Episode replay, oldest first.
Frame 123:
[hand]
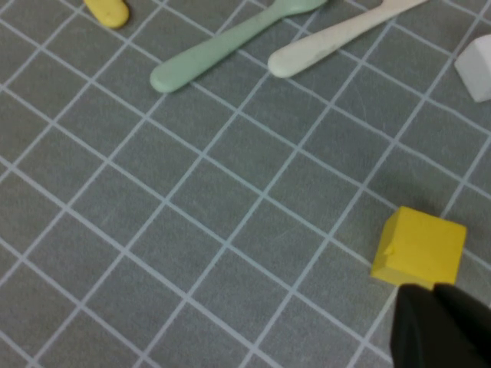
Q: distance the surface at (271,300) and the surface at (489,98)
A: Approx. 19.6cm.
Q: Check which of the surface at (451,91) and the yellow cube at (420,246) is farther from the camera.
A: The surface at (451,91).
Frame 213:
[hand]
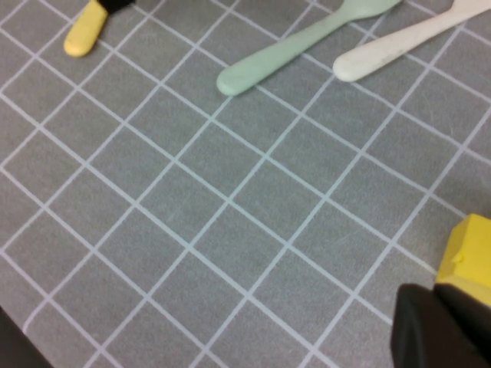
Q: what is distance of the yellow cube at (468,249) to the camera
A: Approx. 24.2cm.
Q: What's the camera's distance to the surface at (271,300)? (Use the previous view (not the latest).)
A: Approx. 27.4cm.
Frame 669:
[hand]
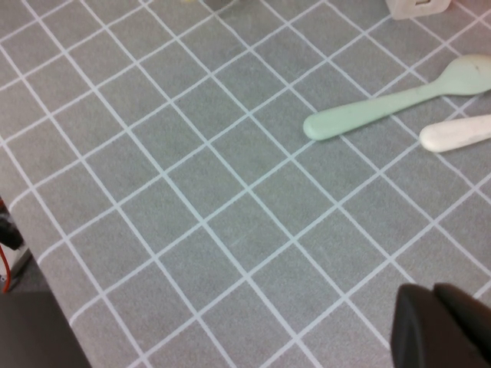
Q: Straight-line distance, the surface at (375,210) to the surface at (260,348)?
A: Approx. 11.7cm.
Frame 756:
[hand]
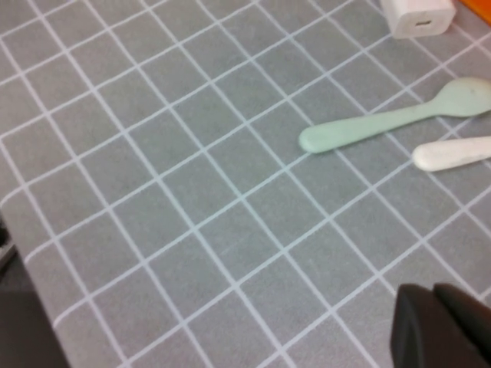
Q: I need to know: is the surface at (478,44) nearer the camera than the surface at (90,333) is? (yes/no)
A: No.
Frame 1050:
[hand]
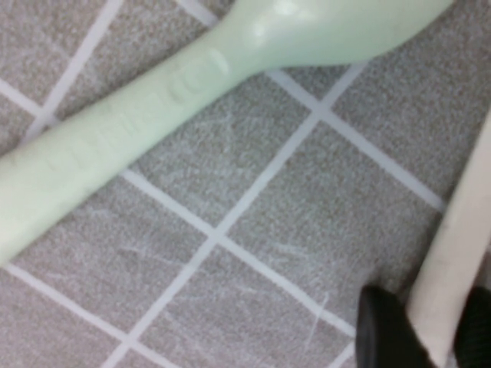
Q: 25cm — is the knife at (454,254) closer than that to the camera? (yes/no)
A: Yes.
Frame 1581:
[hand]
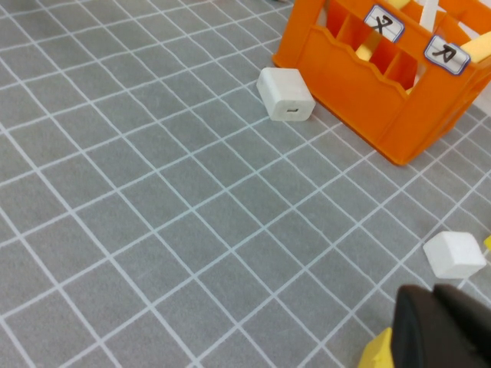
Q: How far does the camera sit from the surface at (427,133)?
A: Approx. 46.4cm.
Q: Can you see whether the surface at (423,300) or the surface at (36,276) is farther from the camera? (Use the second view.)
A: The surface at (36,276).
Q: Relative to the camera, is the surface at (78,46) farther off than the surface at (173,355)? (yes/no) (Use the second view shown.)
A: Yes.
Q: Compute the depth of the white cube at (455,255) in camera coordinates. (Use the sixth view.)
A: Approx. 39.6cm.
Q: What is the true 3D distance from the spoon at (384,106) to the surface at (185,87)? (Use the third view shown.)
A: Approx. 15.1cm.
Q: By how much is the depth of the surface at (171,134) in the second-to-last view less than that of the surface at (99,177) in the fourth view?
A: 22.7cm.
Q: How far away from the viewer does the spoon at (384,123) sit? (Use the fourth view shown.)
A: Approx. 34.6cm.
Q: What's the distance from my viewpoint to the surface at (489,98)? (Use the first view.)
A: Approx. 30.9cm.
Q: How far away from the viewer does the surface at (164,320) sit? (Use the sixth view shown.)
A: Approx. 32.0cm.
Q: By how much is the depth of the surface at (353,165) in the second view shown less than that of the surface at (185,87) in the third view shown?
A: 6.3cm.
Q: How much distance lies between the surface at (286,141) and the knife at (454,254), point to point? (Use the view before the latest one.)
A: Approx. 4.9cm.
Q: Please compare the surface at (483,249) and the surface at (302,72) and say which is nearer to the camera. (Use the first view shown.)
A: The surface at (483,249).
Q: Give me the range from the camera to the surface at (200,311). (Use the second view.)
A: Approx. 28.2cm.
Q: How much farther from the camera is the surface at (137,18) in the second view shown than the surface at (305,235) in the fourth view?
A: 4.8cm.
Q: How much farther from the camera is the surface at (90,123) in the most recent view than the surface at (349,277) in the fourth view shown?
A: 11.3cm.
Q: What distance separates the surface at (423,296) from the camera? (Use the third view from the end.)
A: Approx. 10.6cm.
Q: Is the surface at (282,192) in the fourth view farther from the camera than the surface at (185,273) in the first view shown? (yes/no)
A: Yes.
